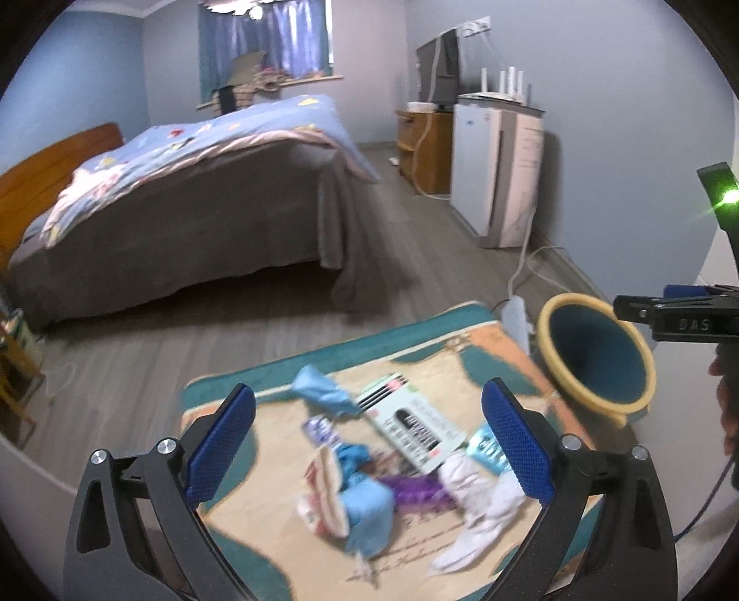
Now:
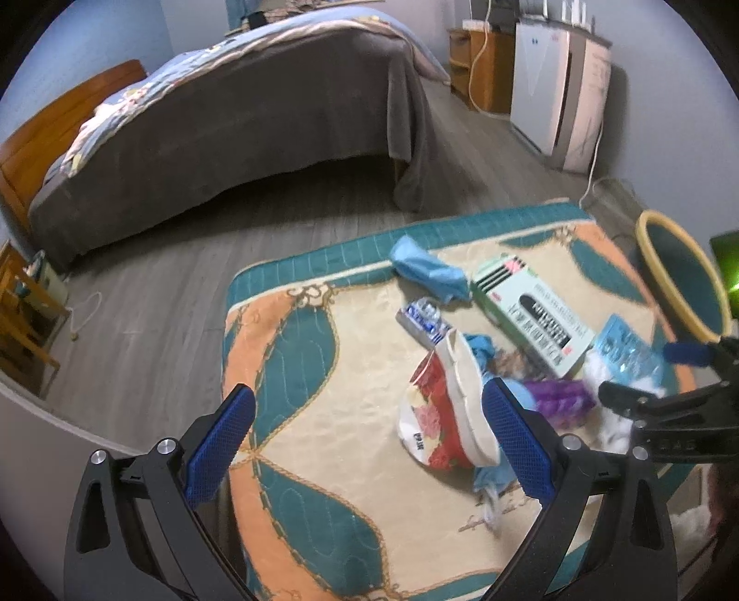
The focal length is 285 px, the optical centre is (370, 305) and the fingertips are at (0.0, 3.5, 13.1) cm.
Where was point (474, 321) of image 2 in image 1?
[361, 430]
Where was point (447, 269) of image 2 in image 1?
[336, 393]
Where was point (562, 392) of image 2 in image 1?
[423, 486]
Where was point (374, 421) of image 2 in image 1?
[284, 502]
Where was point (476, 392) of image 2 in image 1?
[334, 490]
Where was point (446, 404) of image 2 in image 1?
[318, 495]
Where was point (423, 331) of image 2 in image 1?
[317, 440]
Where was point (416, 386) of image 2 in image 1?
[306, 480]
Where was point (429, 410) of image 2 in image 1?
[315, 497]
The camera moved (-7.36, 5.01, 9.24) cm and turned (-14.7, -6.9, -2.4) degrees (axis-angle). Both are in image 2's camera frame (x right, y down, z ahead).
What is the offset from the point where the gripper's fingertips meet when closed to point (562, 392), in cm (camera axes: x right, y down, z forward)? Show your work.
Match in image 1: (423, 486)
Lens distortion: too large to triangulate
Depth by eye: about 18.0 cm
Right of the camera: about 15.2 cm
Down from the camera: about 6.9 cm
Offset = (right, down, depth) - fingertips = (15.2, 6.9, 18.0) - (0.0, 3.5, 13.1) = (15.2, 3.4, 4.9) cm
Between the fingers? no
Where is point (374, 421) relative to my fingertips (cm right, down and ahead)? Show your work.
Match in image 1: (284, 502)
Lens distortion: too large to triangulate
Depth by eye: about 21.4 cm
Right of the camera: about 0.3 cm
Down from the camera: about 9.2 cm
Offset = (right, down, depth) - fingertips = (0.3, 9.2, 21.4) - (0.0, 3.5, 13.1) = (0.3, 5.7, 8.3) cm
Between the fingers? no
